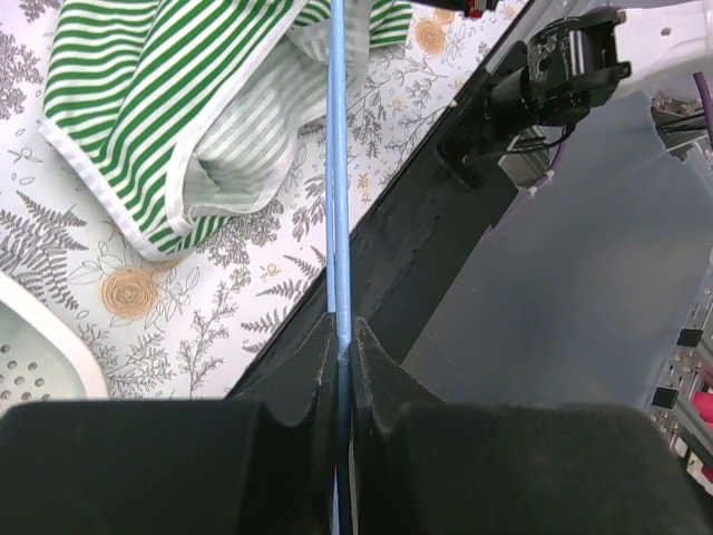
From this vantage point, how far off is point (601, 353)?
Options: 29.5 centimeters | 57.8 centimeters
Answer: 57.8 centimeters
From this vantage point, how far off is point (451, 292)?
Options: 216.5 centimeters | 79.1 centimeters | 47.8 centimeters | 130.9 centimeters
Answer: 47.8 centimeters
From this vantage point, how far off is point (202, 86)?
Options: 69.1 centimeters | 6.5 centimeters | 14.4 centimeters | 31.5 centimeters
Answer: 31.5 centimeters
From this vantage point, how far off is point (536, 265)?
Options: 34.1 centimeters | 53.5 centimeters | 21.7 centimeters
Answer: 53.5 centimeters
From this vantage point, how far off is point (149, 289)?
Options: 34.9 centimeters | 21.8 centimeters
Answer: 34.9 centimeters
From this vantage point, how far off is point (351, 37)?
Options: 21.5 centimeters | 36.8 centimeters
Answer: 36.8 centimeters
